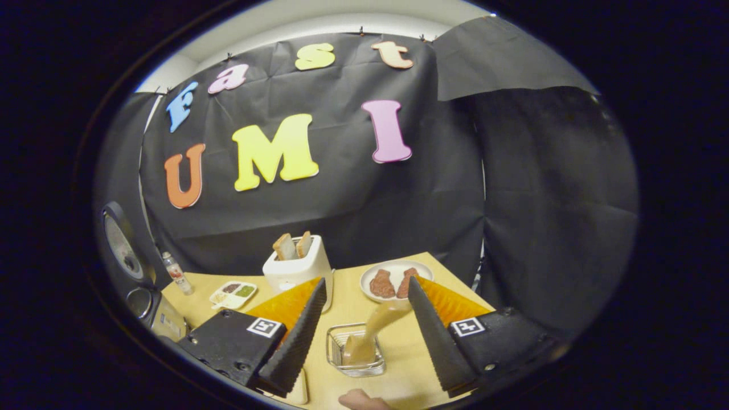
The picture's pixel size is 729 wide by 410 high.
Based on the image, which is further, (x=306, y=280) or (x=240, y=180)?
(x=240, y=180)

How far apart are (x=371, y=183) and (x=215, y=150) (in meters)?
0.671

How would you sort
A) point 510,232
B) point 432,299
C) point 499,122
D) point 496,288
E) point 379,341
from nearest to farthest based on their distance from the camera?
point 432,299
point 379,341
point 499,122
point 510,232
point 496,288

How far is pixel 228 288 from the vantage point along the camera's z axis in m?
0.419

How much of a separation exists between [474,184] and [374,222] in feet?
1.587

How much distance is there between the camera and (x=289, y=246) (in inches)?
16.33

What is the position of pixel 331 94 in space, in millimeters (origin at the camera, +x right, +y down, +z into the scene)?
(-127, -514, 578)

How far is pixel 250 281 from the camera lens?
50.3 cm

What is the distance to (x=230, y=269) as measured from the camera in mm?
598

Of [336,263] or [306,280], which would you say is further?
[336,263]

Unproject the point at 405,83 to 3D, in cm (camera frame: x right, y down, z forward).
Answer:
(17.8, -59.7, 57.0)

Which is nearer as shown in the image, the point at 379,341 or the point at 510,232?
the point at 379,341

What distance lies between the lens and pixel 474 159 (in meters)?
0.660

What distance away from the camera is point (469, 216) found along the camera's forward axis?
28.54 inches

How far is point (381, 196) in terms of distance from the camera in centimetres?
67.1

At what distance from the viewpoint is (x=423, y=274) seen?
1.453 feet

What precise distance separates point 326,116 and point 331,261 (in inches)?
25.13

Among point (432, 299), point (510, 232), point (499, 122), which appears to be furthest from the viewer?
point (510, 232)

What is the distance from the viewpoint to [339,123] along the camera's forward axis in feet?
1.975

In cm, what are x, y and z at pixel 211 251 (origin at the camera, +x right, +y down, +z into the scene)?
(-66.5, 20.9, 56.1)

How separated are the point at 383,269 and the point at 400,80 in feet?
2.730

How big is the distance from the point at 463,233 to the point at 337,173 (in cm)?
62.8

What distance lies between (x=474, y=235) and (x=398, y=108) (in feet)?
2.356
